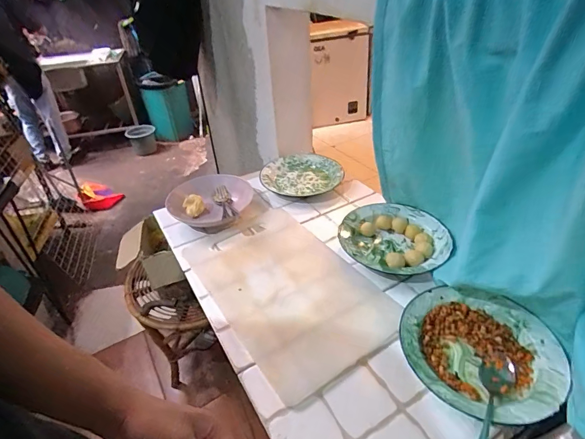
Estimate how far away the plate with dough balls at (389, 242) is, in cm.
71.1
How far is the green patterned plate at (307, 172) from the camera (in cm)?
93.7
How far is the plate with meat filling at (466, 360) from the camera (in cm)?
51.5
